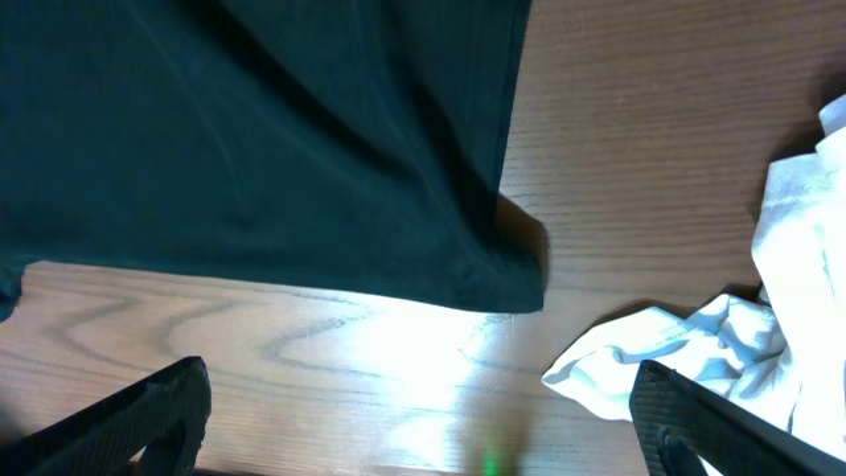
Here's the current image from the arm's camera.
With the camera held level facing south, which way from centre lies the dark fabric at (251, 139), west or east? East
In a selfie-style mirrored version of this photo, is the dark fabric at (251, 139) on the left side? No
